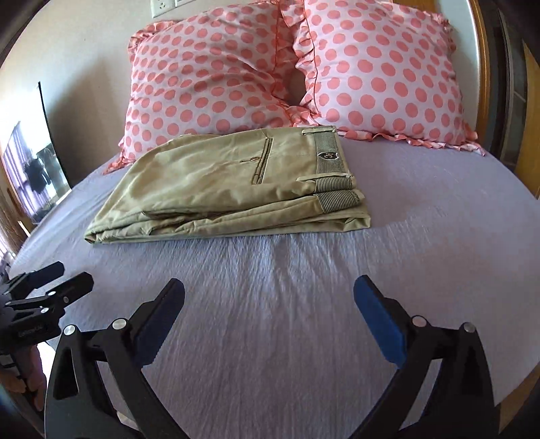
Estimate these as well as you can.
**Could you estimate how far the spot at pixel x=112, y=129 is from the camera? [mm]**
564 mm.

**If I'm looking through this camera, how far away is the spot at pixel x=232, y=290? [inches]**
5.3 in.

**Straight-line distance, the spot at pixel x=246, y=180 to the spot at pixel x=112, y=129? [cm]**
74.0 cm.

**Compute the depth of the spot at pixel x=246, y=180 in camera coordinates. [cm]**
20.4 cm.

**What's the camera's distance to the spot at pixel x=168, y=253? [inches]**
6.7 in.

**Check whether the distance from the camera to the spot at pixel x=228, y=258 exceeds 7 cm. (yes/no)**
Yes.

